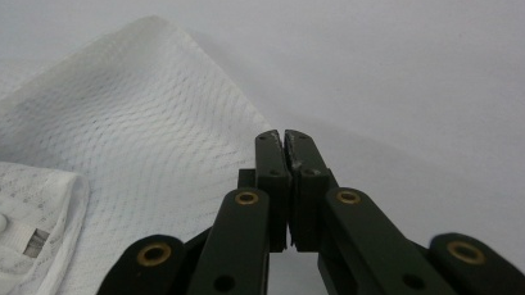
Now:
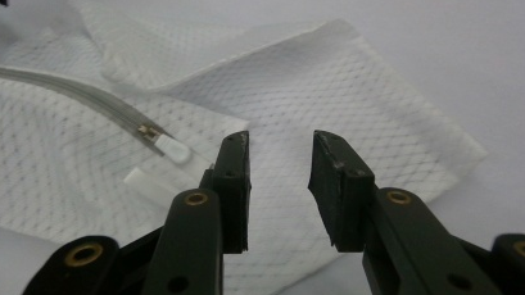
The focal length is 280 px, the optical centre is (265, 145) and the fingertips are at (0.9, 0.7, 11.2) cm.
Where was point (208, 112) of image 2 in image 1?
[25, 168]
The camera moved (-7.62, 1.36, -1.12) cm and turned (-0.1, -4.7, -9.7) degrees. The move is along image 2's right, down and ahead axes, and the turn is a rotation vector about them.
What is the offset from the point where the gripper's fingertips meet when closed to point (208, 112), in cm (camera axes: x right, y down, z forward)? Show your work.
Match in image 1: (25, 168)
Lens distortion: small
Corrected for the turn = (25, 168) rotated by (0.1, 4.7, 9.7) degrees = (62, 130)
Shift in x = 62 - 208 = -146 px
Pixels from centre = 62 - 265 = -203 px
Depth = (focal length * move right - pixels from centre * move ahead) / shift = (280 * (-7.62) - (-203) * (-1.12)) / (-146) = (-2133.6 - 227.36) / (-146) = -2360.96 / (-146) = 16.2 cm
Right of the camera = (x - centre x) * depth / focal length = (208 - 265) * 16.2 / 280 = -3.3 cm
Down from the camera = (y - centre y) * depth / focal length = (112 - 145) * 16.2 / 280 = -1.9 cm
From the fingertips = (right, down, depth) - fingertips = (-3.3, -1.9, 16.2) - (0.9, 0.7, 11.2) = (-4.2, -2.6, 5.0) cm
Is that point where the fingertips would close? no
